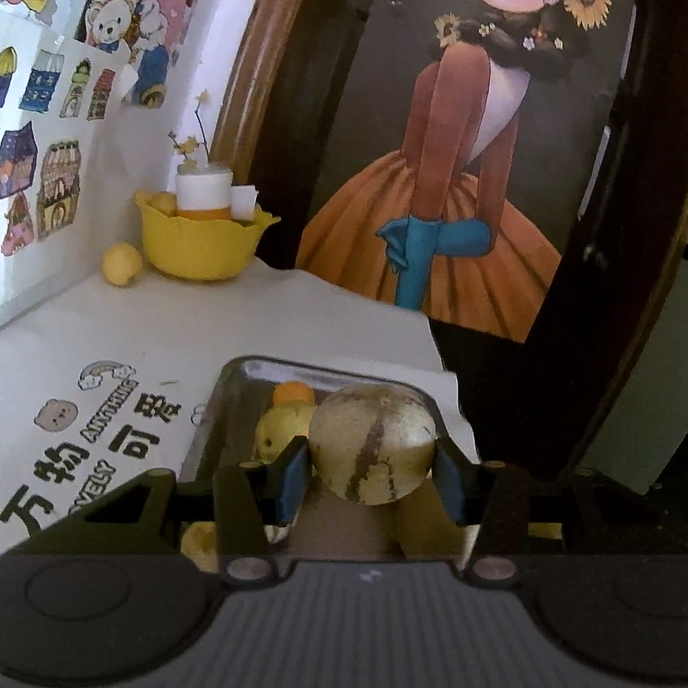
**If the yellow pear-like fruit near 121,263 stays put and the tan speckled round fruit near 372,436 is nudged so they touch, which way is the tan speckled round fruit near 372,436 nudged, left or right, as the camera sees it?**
Left.

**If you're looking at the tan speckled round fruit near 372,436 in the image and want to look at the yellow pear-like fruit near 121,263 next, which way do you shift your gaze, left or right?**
Left.

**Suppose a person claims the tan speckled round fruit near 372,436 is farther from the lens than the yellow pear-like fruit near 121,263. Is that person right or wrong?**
Wrong.

